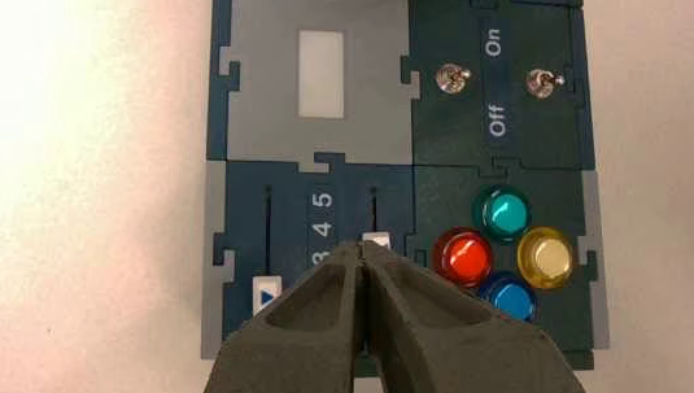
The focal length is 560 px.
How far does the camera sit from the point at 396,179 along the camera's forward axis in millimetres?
300

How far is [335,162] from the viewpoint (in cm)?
29.5

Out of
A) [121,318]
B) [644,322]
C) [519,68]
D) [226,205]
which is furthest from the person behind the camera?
[644,322]

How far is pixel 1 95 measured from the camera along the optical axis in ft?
1.144

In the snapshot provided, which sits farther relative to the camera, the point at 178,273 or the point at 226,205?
the point at 178,273

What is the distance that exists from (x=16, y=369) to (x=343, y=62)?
10.56 inches

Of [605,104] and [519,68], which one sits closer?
[519,68]

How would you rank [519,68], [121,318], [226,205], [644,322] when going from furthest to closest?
[644,322] → [121,318] → [519,68] → [226,205]

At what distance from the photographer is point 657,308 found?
0.417 m

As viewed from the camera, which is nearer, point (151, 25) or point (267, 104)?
point (267, 104)

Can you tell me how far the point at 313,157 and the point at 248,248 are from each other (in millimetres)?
57

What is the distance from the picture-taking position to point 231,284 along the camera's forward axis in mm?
279

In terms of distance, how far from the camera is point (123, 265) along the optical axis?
35.2cm

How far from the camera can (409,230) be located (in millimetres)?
299

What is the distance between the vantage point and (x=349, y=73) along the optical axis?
0.302 metres

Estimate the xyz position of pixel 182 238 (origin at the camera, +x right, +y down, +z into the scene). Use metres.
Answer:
(-0.107, 0.027, 0.360)

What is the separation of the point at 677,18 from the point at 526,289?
29.0 centimetres

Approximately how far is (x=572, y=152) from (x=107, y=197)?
284 mm

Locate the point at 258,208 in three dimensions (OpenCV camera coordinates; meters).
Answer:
(-0.045, 0.006, 0.285)

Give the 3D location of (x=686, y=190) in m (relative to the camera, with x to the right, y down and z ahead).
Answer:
(0.255, -0.005, 0.430)

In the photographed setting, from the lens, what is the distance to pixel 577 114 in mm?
324

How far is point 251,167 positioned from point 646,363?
318mm

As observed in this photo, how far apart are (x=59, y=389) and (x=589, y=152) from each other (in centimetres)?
34.4
